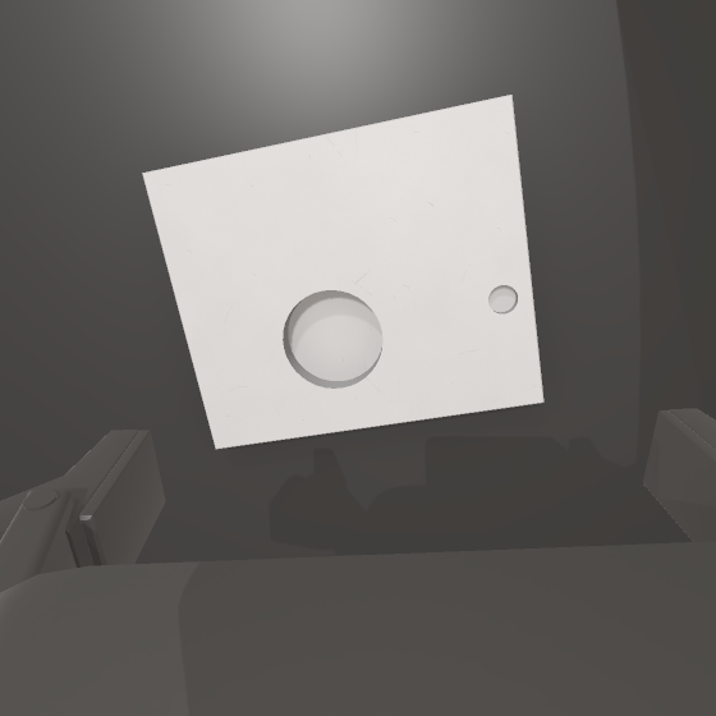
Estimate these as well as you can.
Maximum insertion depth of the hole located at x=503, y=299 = 0.4 cm
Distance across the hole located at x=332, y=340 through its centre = 4.3 cm
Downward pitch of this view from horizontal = 75 degrees
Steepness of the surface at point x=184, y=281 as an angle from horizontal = 0 degrees
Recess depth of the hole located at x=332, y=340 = 1.1 cm
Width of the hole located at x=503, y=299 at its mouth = 1.2 cm
